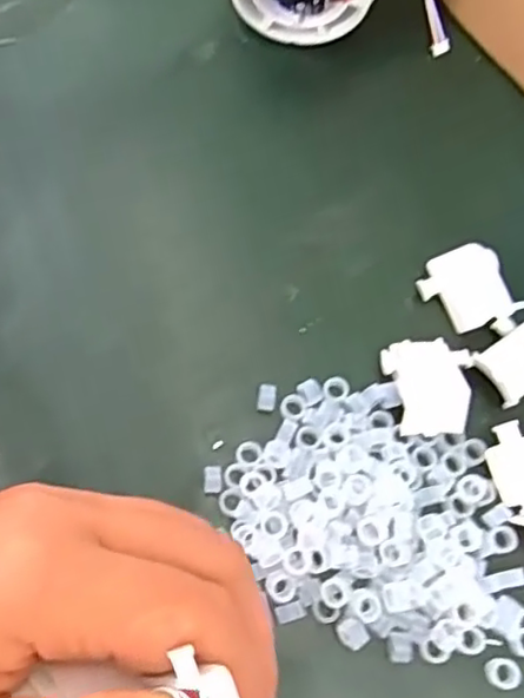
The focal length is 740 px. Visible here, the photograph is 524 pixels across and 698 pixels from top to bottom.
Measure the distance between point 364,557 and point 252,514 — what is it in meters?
0.037

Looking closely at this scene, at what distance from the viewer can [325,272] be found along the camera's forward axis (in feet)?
0.911

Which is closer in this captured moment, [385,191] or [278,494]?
[278,494]

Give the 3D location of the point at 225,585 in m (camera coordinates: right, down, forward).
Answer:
(-0.009, 0.055, 0.171)

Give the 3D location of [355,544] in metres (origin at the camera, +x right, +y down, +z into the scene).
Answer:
(0.029, 0.062, 0.234)

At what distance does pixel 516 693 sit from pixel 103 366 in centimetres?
16.9

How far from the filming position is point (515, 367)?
0.261 meters

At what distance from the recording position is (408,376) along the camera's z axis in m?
0.258

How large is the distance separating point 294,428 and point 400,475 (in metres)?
0.038

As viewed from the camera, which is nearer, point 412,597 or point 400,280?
point 412,597

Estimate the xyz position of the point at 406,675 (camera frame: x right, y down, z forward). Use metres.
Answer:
(0.044, 0.101, 0.231)

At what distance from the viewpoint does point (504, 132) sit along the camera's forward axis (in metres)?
0.306

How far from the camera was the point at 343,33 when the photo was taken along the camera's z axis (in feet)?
1.002

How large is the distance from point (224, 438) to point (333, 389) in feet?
0.136

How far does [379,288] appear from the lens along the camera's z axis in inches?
10.88

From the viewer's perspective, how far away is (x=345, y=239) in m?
0.284

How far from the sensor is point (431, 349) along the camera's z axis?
262mm

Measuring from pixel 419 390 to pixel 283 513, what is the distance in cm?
6.4

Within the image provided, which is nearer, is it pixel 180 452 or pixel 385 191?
pixel 180 452

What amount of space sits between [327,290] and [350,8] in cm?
11.4

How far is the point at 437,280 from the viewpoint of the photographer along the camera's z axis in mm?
274
